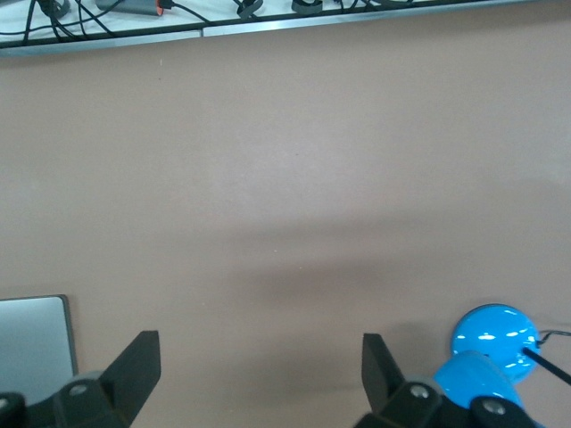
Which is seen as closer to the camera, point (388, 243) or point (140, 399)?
point (140, 399)

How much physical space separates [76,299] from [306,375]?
403 mm

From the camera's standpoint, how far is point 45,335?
0.565 meters

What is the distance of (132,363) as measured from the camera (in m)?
0.123

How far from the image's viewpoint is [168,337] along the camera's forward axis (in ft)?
1.870

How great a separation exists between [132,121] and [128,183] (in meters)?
0.098

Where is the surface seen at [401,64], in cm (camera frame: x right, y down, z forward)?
(17.6, -23.4, 53.2)

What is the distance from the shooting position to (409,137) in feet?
1.773

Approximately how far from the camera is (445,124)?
1.765ft

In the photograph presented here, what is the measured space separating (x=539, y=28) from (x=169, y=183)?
0.622 m

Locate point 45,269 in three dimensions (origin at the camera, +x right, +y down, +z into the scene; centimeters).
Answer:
(-40.0, 9.0, 56.6)

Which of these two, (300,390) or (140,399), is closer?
(140,399)

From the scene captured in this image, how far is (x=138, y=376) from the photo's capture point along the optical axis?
12.7 centimetres

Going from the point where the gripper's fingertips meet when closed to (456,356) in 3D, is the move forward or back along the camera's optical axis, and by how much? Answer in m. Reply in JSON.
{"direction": "forward", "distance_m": 0.207}

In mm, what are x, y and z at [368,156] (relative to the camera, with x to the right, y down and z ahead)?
(128, -93, 544)

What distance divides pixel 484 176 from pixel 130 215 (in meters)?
0.569

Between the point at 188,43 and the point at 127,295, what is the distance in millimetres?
418

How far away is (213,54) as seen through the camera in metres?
0.536

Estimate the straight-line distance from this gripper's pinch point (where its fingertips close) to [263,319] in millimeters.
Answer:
418

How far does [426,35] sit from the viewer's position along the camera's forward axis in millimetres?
528

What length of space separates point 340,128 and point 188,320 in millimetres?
396

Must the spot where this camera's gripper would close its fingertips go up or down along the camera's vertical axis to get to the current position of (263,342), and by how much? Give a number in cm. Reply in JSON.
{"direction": "down", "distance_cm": 15.1}

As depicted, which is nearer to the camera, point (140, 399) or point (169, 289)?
point (140, 399)

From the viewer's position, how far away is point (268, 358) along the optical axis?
0.570 metres

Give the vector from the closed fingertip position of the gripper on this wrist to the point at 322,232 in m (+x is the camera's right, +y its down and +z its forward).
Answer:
(0.066, -0.033, 0.390)
